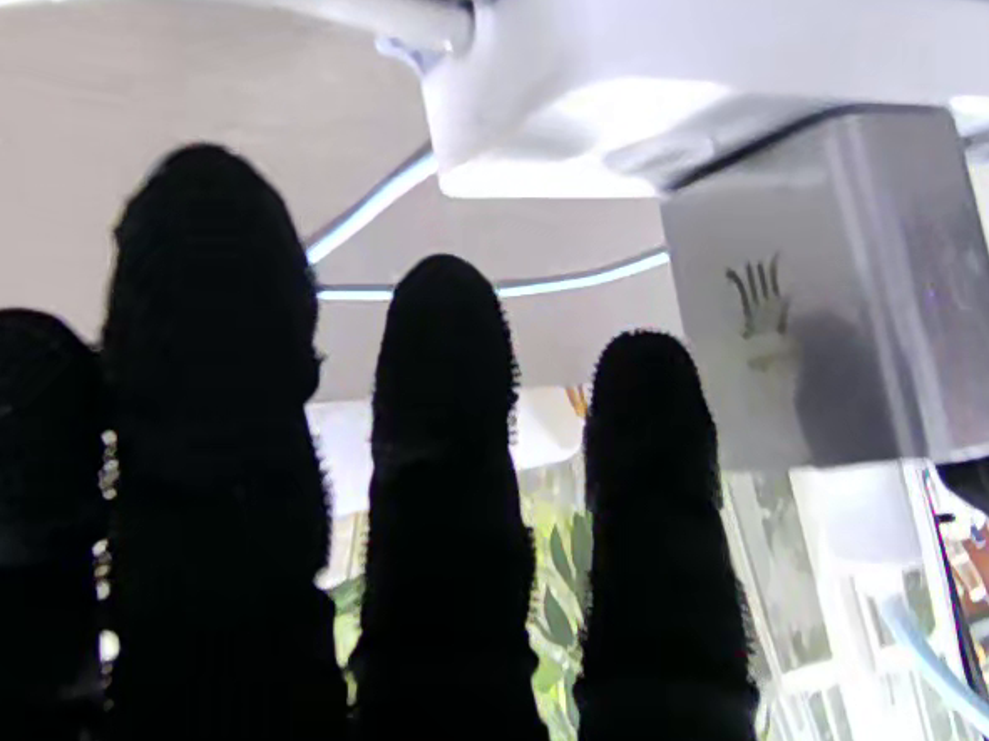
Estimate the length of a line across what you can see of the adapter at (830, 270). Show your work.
Actual span ~ 5.3 cm
Edge pixels: (792, 134), (885, 461)
Span in pixels = sqrt((885 - 792)**2 + (461 - 134)**2) = 340 px
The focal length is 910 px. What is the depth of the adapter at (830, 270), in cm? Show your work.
Depth = focal length * actual span / span in pixels = 910 * 5.3 / 340 = 14.2 cm
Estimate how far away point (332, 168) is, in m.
0.21
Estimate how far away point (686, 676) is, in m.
0.10
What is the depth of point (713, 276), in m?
0.15
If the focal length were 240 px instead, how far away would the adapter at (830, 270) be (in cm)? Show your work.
Depth = focal length * actual span / span in pixels = 240 * 5.3 / 340 = 3.7 cm
